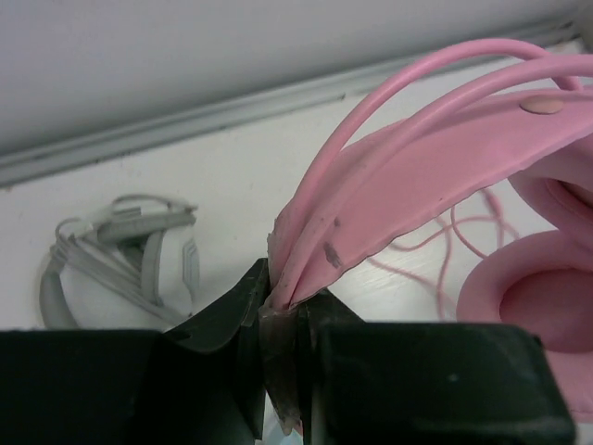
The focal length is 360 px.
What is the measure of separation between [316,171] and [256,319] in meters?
0.048

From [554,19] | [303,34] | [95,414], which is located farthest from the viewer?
[554,19]

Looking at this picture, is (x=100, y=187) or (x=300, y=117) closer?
(x=100, y=187)

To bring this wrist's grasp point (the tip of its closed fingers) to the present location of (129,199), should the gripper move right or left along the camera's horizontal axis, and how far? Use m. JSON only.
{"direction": "left", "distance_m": 0.198}

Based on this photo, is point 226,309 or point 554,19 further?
point 554,19

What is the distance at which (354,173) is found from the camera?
0.107 meters

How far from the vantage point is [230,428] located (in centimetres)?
7.2

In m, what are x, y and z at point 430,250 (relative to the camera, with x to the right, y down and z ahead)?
(0.202, 0.036, 0.555)

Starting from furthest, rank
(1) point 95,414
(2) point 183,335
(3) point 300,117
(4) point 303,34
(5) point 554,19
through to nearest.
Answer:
(5) point 554,19
(3) point 300,117
(4) point 303,34
(2) point 183,335
(1) point 95,414

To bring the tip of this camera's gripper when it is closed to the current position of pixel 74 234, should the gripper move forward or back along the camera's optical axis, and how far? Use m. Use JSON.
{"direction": "forward", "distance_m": 0.277}

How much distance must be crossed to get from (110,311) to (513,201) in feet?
2.083

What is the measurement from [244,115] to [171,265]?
0.289 meters

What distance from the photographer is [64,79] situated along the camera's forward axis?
0.456 meters

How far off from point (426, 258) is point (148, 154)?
448 millimetres

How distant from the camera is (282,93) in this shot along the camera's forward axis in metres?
0.607

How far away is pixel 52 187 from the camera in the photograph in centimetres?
51.0

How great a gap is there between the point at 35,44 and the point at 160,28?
0.448ft

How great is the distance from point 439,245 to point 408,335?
56.5 centimetres

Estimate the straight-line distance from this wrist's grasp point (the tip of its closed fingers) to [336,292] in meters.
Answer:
0.387

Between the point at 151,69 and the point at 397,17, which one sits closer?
the point at 151,69

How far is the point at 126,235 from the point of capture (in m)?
0.420

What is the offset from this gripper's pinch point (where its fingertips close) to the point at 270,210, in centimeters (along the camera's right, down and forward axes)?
(-3.7, -4.1, 39.0)

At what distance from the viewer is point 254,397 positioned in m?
0.095

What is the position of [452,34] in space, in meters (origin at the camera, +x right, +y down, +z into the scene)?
(0.282, -0.353, 0.658)

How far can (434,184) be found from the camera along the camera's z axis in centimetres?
9.9

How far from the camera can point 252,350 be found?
0.090 meters

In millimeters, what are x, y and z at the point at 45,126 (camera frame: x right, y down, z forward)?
(-367, -146, 519)
